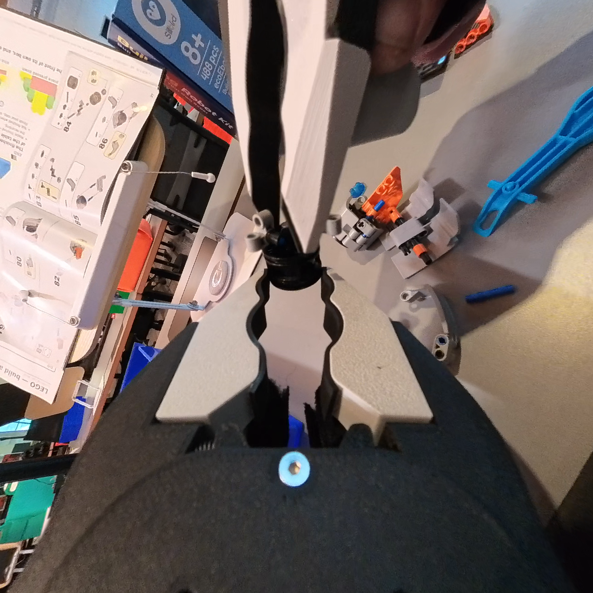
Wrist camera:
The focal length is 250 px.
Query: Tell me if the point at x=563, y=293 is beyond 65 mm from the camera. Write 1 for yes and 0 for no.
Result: 1
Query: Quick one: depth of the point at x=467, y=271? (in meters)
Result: 0.164
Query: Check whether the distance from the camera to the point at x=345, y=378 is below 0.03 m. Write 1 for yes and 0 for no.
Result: 0
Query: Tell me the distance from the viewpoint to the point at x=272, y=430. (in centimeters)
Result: 22.8
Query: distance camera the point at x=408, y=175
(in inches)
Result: 8.5
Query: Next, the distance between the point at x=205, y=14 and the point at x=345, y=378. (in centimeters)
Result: 42.3
